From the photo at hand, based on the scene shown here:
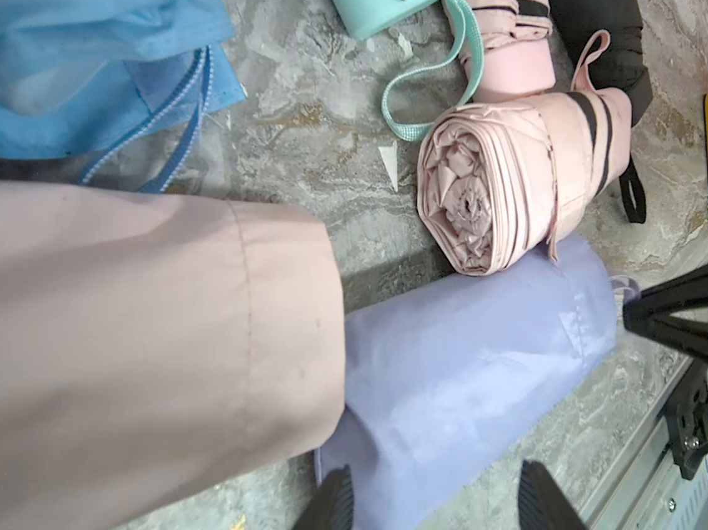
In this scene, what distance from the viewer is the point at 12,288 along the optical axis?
98 mm

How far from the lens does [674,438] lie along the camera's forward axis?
0.996 feet

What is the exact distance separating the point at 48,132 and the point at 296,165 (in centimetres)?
6.6

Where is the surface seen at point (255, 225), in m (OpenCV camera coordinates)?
(-0.026, -0.011, 0.126)

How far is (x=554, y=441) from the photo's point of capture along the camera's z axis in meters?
0.230

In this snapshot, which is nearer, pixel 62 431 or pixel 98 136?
pixel 62 431

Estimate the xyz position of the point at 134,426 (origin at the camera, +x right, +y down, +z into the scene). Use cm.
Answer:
(-4.6, 3.3, 10.4)

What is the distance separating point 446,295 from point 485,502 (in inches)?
4.39

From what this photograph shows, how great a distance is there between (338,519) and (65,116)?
114 millimetres

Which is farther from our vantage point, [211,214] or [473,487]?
[473,487]

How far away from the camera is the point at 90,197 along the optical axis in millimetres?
112

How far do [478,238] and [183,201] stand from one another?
10.1 centimetres

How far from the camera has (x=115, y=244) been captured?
0.111m

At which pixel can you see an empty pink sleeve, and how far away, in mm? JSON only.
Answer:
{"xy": [75, 348], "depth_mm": 100}

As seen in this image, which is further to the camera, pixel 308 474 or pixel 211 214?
pixel 308 474

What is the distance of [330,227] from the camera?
0.164 meters

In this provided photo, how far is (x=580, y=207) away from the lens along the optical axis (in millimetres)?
181

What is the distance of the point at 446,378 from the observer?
0.142 metres
